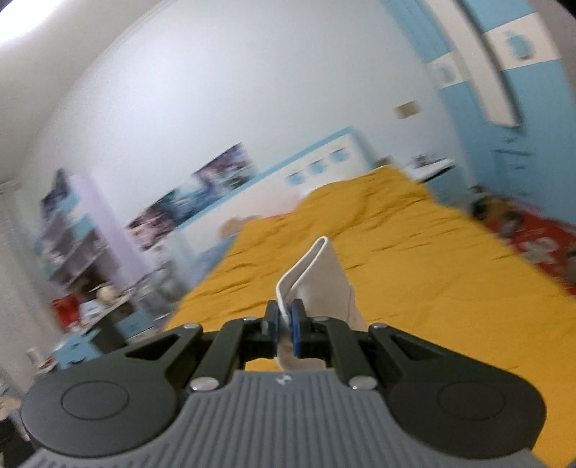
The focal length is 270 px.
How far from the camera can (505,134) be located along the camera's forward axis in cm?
109.9

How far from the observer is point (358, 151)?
174.3 cm

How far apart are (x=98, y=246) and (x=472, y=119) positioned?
3249 mm

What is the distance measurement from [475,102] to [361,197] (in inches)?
41.16

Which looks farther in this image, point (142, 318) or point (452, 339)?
point (142, 318)

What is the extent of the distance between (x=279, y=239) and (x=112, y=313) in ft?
6.12

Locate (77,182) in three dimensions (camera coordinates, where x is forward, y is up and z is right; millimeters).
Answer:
(1863, 560, -1912)

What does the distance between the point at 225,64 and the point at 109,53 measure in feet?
4.10

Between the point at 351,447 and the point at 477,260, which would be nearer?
the point at 351,447

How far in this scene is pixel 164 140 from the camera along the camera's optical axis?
6.251 ft

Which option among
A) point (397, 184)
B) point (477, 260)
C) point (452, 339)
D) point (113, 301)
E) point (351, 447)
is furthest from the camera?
point (113, 301)

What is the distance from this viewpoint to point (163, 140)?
190.4cm

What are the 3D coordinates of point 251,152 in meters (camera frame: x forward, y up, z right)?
(1.888, 0.669, -0.259)

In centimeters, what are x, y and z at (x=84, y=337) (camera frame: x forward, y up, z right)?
(168.2, -78.9, -169.8)

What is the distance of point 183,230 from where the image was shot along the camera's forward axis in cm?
213.9

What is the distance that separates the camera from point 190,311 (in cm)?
135.4

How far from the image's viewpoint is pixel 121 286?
229.1 cm

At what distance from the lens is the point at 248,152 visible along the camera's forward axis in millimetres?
1890

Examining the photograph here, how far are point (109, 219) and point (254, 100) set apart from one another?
5.527 feet

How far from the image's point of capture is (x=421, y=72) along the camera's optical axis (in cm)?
150.9

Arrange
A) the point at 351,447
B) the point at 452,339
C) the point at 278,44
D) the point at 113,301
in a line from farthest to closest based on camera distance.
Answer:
the point at 113,301 → the point at 278,44 → the point at 452,339 → the point at 351,447

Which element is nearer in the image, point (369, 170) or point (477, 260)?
point (477, 260)

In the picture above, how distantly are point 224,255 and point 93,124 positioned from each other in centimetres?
187.2
